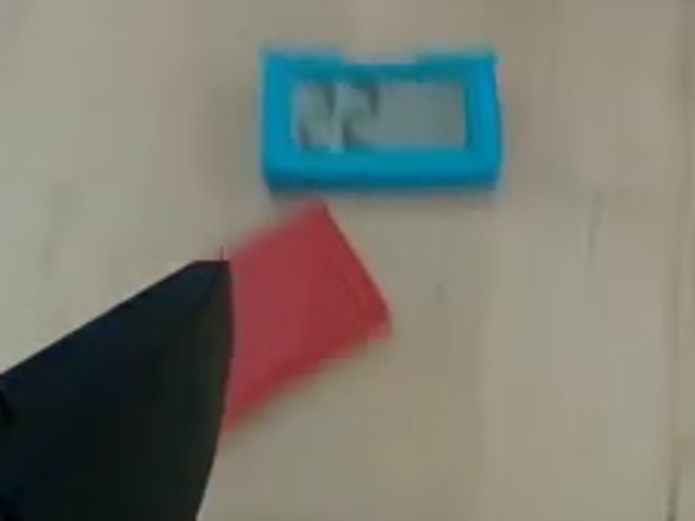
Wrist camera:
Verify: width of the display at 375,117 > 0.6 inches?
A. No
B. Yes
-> B
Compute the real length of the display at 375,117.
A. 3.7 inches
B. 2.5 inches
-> B
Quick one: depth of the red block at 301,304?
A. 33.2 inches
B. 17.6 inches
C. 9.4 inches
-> C
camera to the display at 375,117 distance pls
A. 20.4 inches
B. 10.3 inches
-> B
